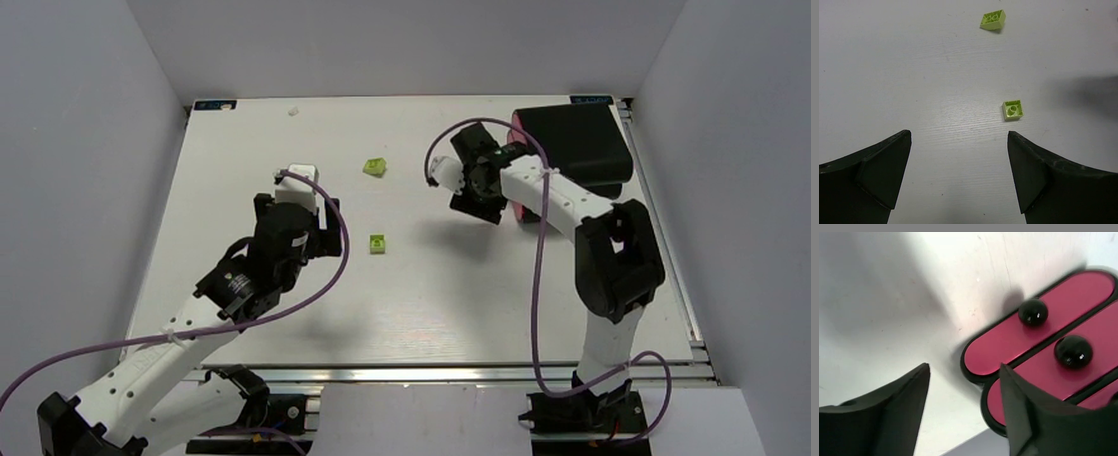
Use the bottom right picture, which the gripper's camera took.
Which one's further back, the containers located at (1033, 337) or the surface at (953, 263)? Reply in plain English.
Answer:
the containers located at (1033, 337)
depth of the surface at (922, 394)
No need to be exact. Reply in plain English.
Answer:
Approximately 13 centimetres.
Does the surface at (1086, 232) fall at a range of less than 40 centimetres from the camera? (yes/no)
Answer:
yes
Please tell me the depth of the surface at (888, 395) as seen from the camera. No need to be exact. Reply in plain English.
Answer:
About 8 centimetres from the camera.
The surface at (1046, 247) is how far from the camera? No need to be exact. Reply in plain English.
Answer:
Roughly 20 centimetres.
Checking: how far is the surface at (1100, 359) from my camera right now? No need to be exact. Reply in plain English.
Answer:
Looks like 16 centimetres.
So how far away from us is the surface at (1036, 321) in this picture? No need to be exact. Reply in plain English.
Answer:
About 20 centimetres from the camera.
I want to know how far the surface at (953, 263) is from the containers located at (1033, 337). No need to be exact. Reply in plain English.
Answer:
11 centimetres
